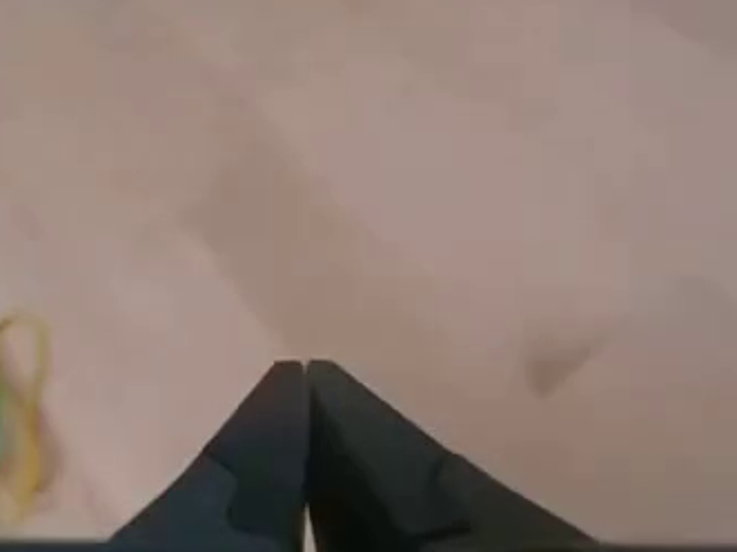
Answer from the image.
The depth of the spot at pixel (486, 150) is 22.6 cm.
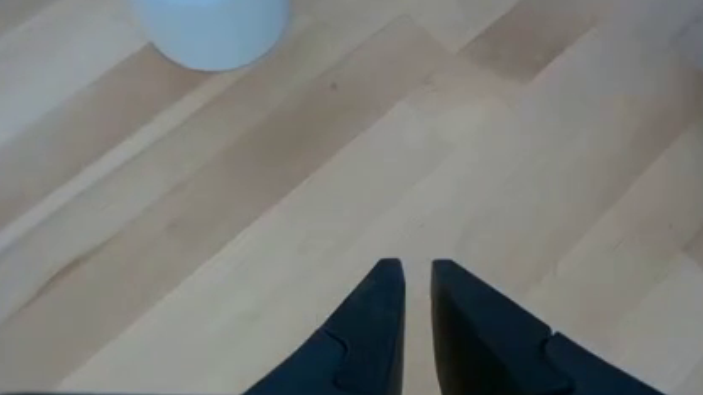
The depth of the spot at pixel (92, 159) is 33.3 cm.
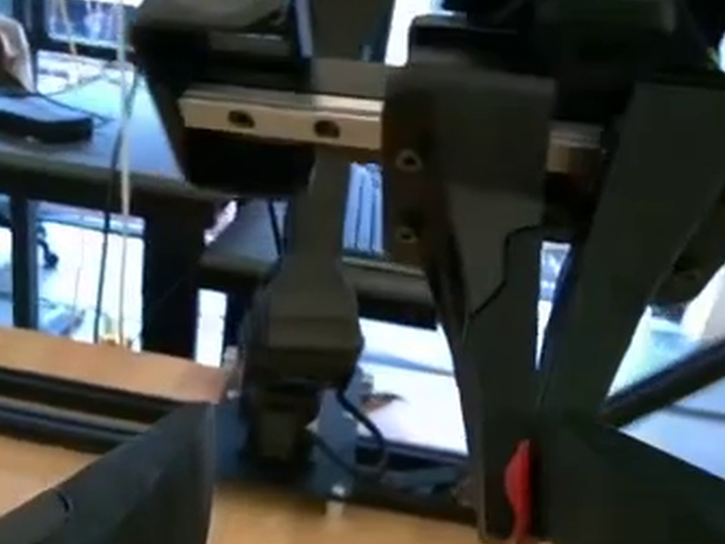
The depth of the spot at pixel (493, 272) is 12.5 cm.
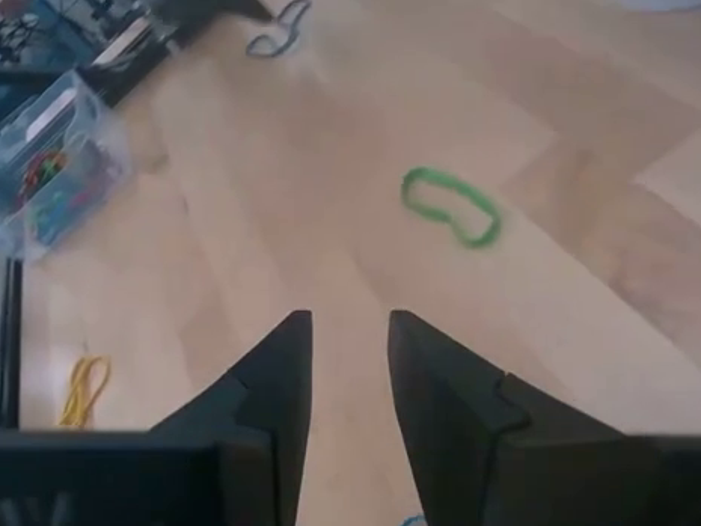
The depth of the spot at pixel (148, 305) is 39.6 cm.
